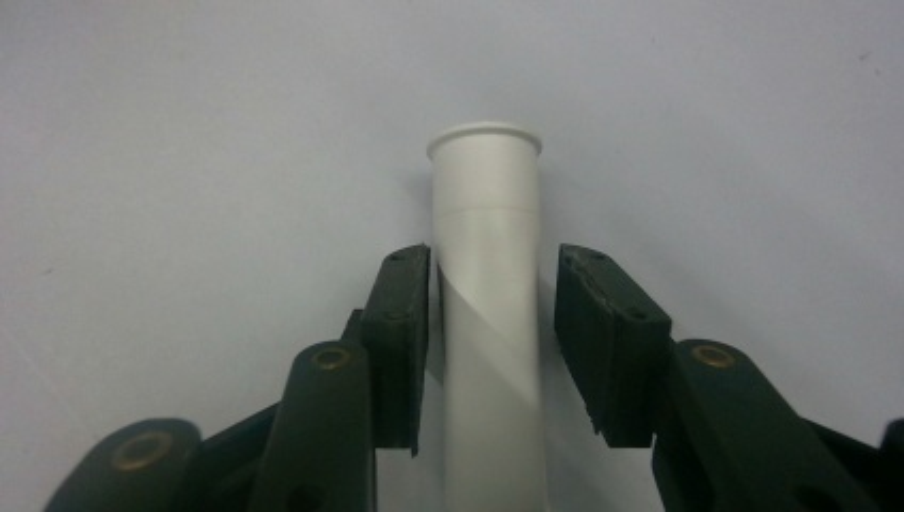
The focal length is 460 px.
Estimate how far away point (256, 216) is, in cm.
11.4
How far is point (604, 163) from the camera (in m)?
0.117
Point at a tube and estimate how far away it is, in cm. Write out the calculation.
Pixel: (485, 214)
Edges: (445, 318), (537, 316)
Span in pixels = √((537 - 445)² + (318 - 316)²) = 92 px
Physical span ≈ 1.7 cm
Depth = focal length × physical span / span in pixels = 460 × 1.7 / 92 = 8.5 cm
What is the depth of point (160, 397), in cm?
10.5
